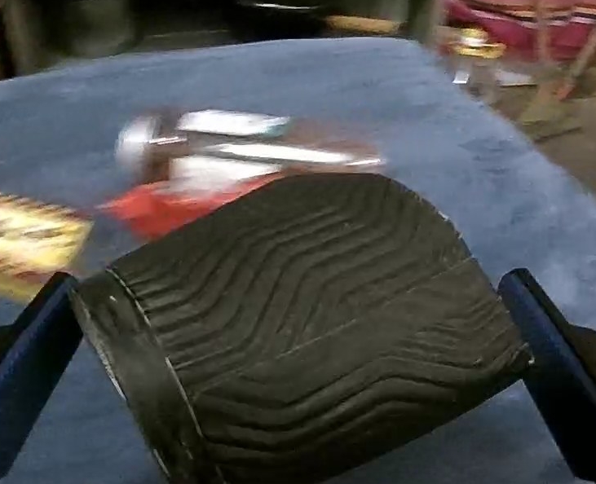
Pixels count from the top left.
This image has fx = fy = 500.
<question>Camera-to-point at (425,403) range? Use millimeters. A rough figure will do. Use a full sentence.</question>
<answer>The point at (425,403) appears at a camera distance of 83 mm.</answer>
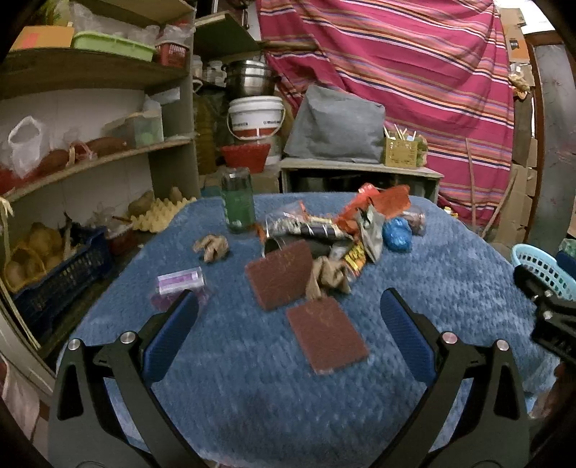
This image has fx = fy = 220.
<question>Camera-to-point at (334,44) range? Use millimeters. A rough figure will do. Use a full sentence.</question>
<answer>The point at (334,44) appears at a camera distance of 963 mm.</answer>
